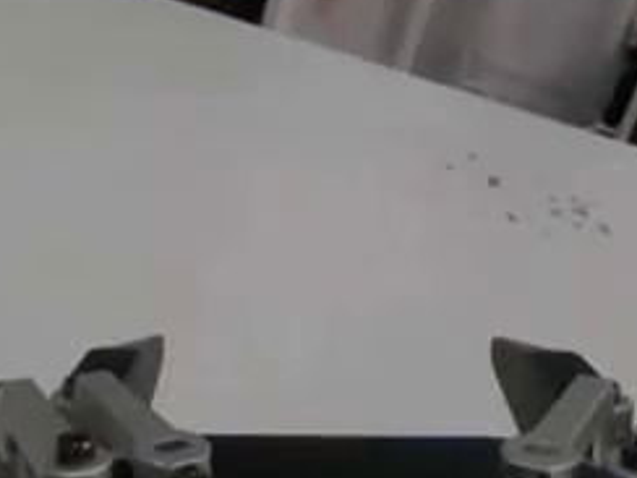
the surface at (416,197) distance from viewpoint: 48.5cm
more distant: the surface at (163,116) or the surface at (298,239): the surface at (163,116)
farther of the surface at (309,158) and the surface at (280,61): the surface at (280,61)
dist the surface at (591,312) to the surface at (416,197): 11.3cm
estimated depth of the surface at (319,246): 41.3cm
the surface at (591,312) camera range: 43.0cm
